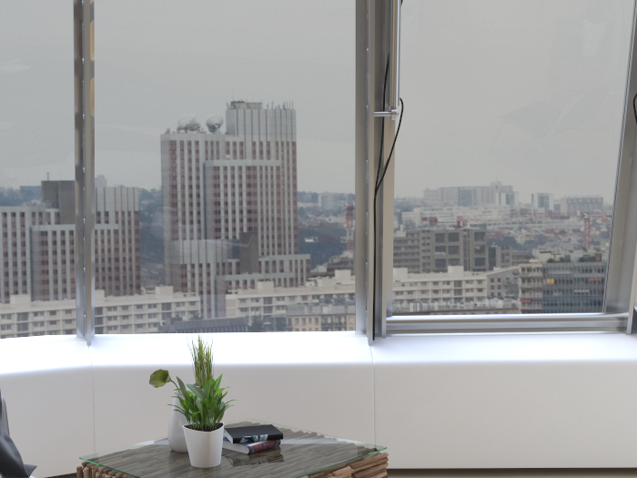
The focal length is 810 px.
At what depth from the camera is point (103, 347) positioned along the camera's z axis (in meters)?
4.57

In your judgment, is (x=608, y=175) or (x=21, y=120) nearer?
(x=21, y=120)

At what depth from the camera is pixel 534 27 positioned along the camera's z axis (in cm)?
440

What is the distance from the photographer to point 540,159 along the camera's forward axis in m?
4.61

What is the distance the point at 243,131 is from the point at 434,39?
1.15 m

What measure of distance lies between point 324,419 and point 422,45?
209cm

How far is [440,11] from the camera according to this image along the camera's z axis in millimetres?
4369

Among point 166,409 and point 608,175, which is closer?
point 166,409

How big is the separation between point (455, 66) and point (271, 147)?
1090 mm

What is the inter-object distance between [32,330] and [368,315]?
6.51ft

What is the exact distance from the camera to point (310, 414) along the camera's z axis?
172 inches

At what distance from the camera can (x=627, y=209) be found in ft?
15.2

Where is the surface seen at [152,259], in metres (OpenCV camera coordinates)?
(-0.99, 0.12, 4.74)

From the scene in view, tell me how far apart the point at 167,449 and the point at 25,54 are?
7.41ft

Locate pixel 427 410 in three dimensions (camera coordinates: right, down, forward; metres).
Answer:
(0.58, 0.92, 4.37)

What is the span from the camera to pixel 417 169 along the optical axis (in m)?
4.61

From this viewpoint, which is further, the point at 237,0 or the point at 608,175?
the point at 608,175

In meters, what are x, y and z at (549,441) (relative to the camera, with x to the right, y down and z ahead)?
(1.23, 1.08, 4.38)

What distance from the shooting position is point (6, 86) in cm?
423

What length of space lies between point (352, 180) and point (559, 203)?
1.18 metres

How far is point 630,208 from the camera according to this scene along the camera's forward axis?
4603 mm
